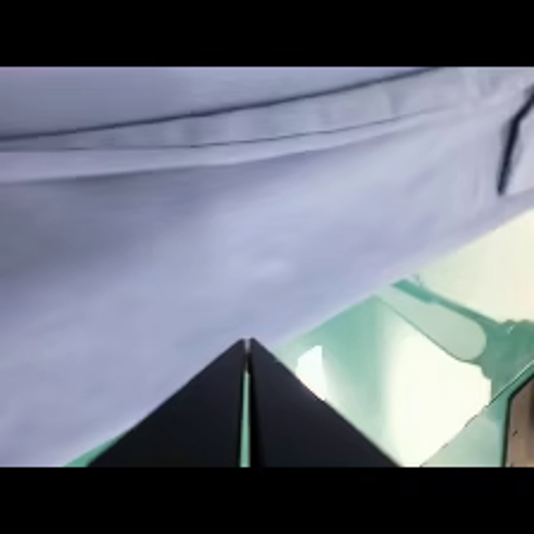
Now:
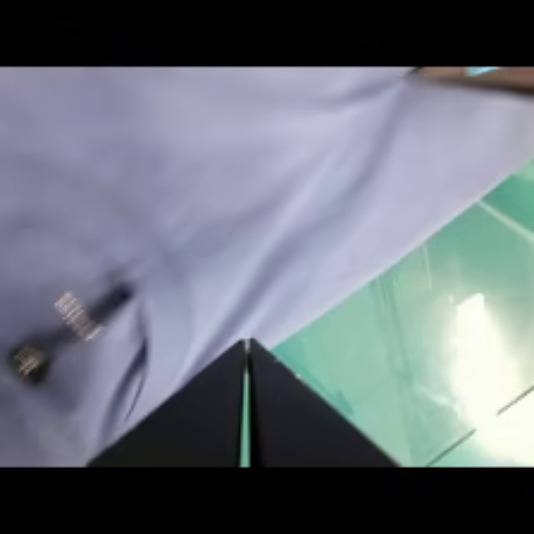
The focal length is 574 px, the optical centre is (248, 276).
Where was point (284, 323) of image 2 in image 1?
hidden
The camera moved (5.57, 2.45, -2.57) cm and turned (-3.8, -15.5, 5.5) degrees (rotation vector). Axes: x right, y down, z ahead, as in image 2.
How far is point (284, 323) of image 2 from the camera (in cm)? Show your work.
Same point in image 1: hidden, so can't triangulate
Depth by eye ≈ 34.4 cm
